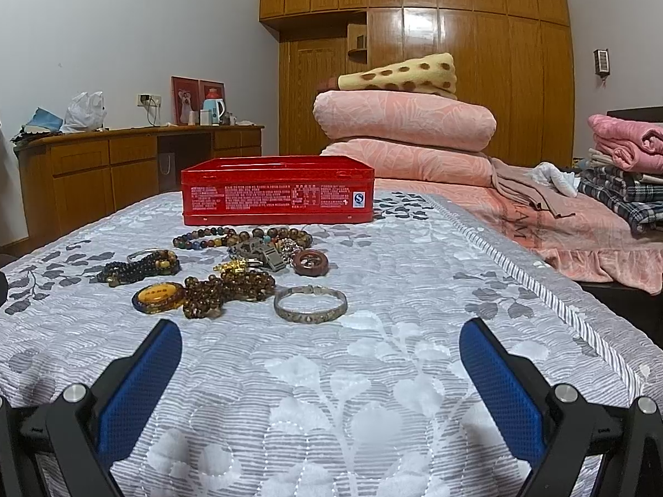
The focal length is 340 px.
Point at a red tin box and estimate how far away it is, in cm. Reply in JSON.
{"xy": [259, 189], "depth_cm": 40.3}
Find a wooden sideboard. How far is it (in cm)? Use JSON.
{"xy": [75, 179], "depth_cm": 135.6}
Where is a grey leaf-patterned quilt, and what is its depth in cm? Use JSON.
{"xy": [339, 451], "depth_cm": 10.9}
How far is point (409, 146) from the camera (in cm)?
111.6
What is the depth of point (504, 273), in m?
0.268
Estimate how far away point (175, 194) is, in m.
0.611
